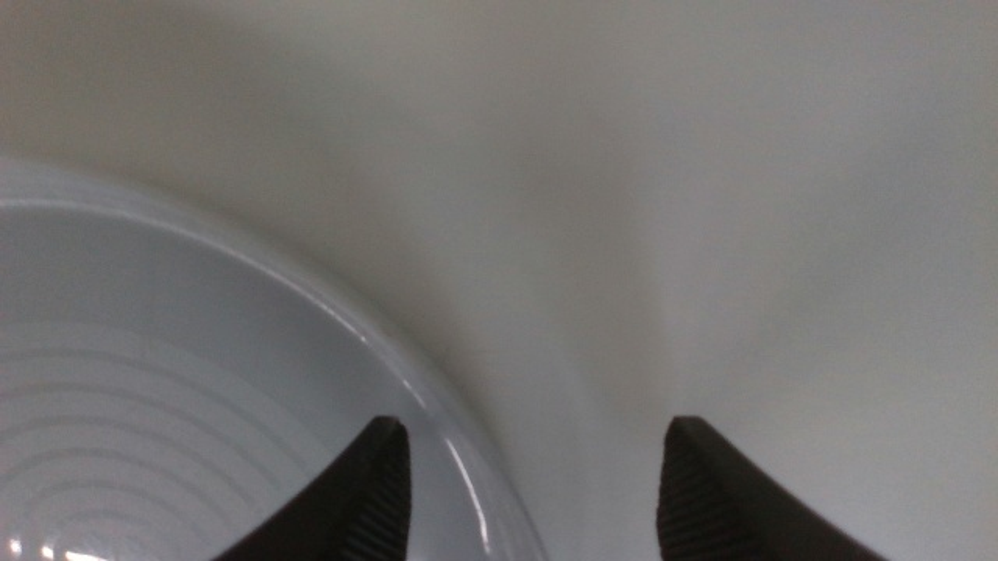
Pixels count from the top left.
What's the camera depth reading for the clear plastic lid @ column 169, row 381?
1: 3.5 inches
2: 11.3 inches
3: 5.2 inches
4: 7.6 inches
3
